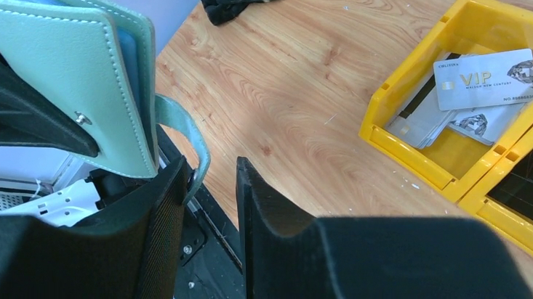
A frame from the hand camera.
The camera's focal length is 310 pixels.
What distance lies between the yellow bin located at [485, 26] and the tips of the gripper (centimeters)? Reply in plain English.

Looks like 35.0 centimetres.

